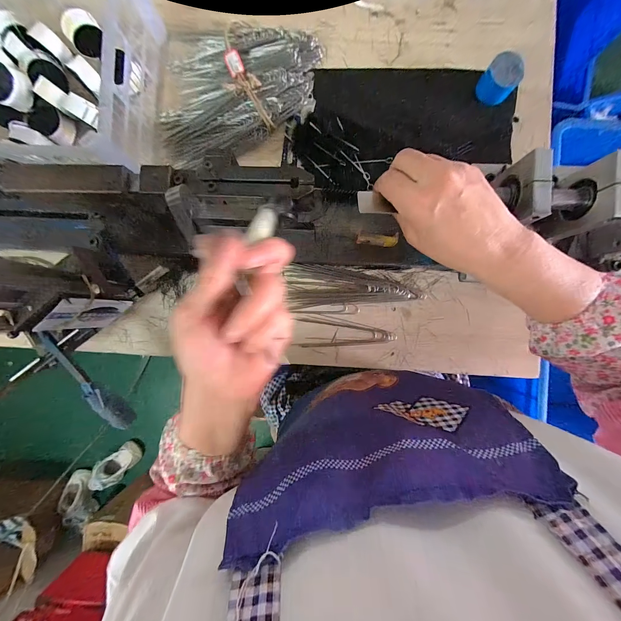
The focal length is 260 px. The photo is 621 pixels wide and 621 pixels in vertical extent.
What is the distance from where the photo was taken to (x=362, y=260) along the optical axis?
1.356 feet

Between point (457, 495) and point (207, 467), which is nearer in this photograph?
point (457, 495)

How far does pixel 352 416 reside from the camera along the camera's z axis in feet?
0.803

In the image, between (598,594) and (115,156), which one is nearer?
(598,594)

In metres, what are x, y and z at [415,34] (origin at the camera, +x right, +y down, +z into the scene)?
(0.167, -0.438, 0.418)

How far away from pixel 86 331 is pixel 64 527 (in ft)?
3.981

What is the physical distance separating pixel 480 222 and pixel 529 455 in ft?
0.558

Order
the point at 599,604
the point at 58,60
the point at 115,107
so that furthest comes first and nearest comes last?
1. the point at 58,60
2. the point at 115,107
3. the point at 599,604

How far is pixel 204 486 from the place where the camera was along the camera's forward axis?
0.831ft

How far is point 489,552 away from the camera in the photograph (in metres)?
0.136

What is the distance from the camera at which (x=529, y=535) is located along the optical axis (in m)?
0.142

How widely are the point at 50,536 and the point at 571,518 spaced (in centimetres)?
154.7

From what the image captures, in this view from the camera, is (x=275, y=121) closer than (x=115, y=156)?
No

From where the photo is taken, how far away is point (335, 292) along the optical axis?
42.0cm

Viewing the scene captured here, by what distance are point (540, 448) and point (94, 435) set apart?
1477 mm

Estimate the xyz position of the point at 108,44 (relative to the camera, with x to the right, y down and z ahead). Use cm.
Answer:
(-25.1, -33.1, 32.8)

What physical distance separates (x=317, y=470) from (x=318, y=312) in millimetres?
253

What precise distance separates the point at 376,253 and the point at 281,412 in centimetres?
32.1

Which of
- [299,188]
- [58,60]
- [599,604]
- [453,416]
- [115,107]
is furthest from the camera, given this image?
[58,60]

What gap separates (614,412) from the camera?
225 millimetres

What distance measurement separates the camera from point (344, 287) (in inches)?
16.49

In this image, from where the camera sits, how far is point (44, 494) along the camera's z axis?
0.949 metres

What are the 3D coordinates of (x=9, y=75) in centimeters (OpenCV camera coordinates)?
(-40.8, -31.8, 35.7)
